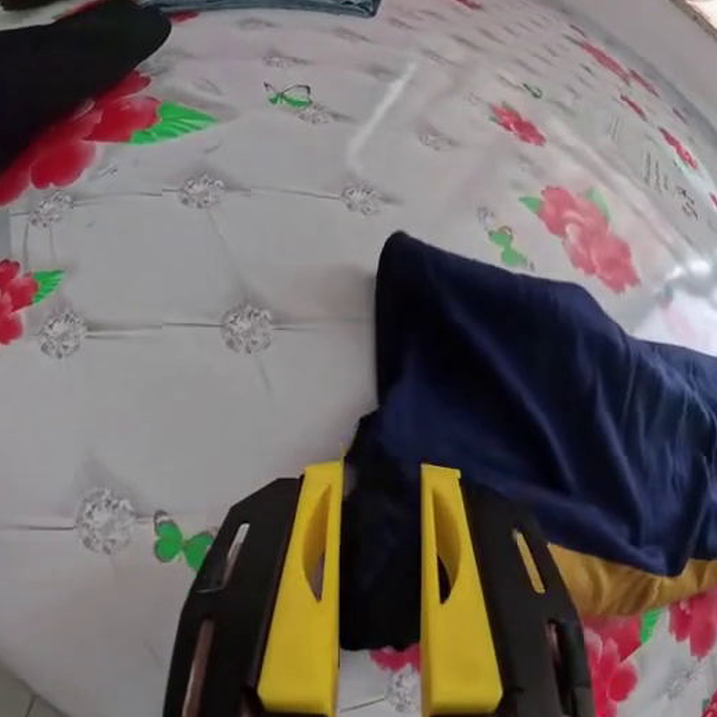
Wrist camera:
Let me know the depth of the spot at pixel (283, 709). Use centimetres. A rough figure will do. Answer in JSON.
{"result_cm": 5}
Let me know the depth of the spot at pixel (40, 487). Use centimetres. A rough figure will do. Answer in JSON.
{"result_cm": 18}
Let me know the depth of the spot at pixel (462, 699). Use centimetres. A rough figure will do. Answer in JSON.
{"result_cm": 5}
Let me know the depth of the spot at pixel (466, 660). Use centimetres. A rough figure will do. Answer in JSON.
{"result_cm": 5}
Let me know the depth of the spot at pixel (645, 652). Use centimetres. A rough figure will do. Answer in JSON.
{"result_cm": 23}
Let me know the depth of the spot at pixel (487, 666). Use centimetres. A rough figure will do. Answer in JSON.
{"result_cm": 5}
